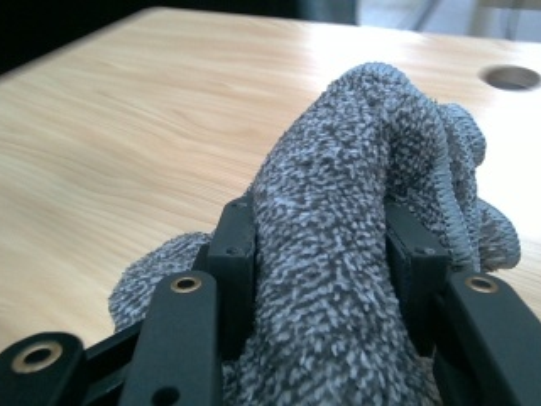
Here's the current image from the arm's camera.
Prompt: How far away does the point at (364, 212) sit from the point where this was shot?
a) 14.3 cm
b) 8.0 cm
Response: b

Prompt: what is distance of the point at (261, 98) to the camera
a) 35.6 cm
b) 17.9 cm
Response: a

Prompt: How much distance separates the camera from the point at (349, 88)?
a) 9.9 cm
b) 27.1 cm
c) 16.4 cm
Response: a

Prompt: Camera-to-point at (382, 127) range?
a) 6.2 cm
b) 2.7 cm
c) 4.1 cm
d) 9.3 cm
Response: d

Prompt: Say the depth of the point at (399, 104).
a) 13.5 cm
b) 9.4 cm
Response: b

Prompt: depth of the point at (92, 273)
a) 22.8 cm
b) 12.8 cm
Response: a

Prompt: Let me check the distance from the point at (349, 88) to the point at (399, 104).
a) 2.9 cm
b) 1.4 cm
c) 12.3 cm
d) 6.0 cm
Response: b

